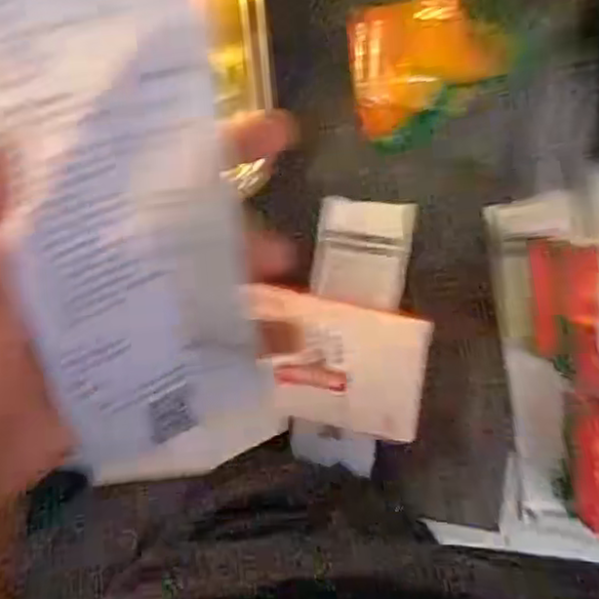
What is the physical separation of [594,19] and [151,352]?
0.565 meters

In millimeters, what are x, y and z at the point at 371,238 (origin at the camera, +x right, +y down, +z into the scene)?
(65, -62, 659)

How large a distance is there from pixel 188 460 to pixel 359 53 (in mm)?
478

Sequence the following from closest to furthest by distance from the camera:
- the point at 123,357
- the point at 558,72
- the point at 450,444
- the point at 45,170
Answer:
the point at 45,170 < the point at 123,357 < the point at 558,72 < the point at 450,444

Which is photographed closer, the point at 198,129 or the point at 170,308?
the point at 198,129

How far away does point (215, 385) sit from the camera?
0.864 feet

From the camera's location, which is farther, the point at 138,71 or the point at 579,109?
the point at 579,109

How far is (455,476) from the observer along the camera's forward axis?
2.352 feet

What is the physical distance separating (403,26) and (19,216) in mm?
509

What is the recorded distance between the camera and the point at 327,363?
2.009 ft

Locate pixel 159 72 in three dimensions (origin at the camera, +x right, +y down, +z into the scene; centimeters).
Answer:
(-4.5, -7.2, 19.6)

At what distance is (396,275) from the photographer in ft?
2.195

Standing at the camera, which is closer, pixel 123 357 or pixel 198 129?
pixel 198 129

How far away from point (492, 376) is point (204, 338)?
1.661 feet

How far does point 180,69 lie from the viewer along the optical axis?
0.651 feet

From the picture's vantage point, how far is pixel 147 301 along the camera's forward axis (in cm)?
23.4

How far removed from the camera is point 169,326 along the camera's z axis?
0.797ft

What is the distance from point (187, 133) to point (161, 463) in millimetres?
130

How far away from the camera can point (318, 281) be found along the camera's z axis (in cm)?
66.9

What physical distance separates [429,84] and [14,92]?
504mm

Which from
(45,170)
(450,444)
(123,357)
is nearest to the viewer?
(45,170)

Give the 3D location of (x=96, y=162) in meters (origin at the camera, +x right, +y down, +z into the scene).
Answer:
(-0.064, -0.043, 0.194)

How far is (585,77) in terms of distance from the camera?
654mm
